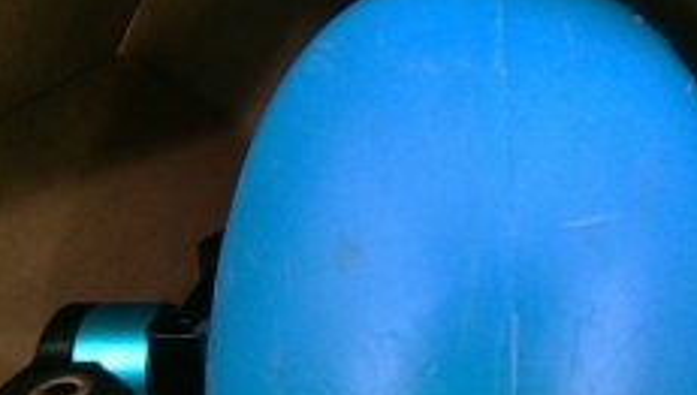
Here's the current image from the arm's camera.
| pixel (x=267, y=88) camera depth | 0.219 meters |
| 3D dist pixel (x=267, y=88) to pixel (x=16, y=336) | 0.140 meters |
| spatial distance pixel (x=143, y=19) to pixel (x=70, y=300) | 0.119 meters |
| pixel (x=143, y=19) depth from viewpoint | 0.213 meters |
